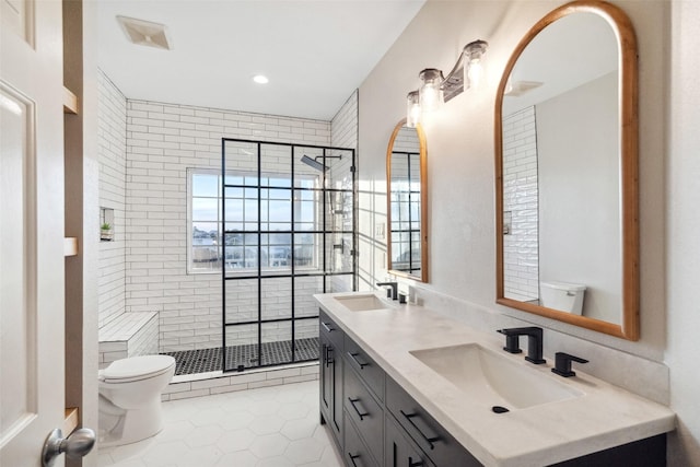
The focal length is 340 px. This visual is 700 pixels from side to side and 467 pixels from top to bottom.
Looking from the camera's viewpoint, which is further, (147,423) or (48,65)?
(147,423)

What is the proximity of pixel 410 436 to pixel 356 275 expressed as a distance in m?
2.27

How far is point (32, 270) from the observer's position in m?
0.59

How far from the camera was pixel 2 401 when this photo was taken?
518 millimetres

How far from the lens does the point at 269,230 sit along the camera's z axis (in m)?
3.15

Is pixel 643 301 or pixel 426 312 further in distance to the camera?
pixel 426 312

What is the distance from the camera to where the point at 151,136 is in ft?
12.0

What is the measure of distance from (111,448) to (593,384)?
267 centimetres

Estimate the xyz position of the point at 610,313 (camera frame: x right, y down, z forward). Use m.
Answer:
(0.79, 0.24, 1.04)

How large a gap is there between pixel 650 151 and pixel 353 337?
4.08 feet

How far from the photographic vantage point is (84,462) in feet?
3.01

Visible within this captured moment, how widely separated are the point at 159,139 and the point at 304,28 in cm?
222

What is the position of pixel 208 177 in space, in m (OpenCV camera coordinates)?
(-1.62, -0.64, 3.90)

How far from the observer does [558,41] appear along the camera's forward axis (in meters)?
1.23

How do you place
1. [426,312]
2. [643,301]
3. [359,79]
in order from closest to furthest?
[643,301] < [426,312] < [359,79]

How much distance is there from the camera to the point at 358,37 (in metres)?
2.46

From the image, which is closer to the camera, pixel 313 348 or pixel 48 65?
pixel 48 65

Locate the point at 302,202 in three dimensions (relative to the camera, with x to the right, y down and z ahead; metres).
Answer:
(-0.45, -0.29, 3.24)

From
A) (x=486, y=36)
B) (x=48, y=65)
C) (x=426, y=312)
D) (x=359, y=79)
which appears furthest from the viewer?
(x=359, y=79)

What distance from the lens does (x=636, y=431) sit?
83 centimetres

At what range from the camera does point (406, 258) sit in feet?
7.63

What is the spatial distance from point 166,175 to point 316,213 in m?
1.77

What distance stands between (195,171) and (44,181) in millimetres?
3489
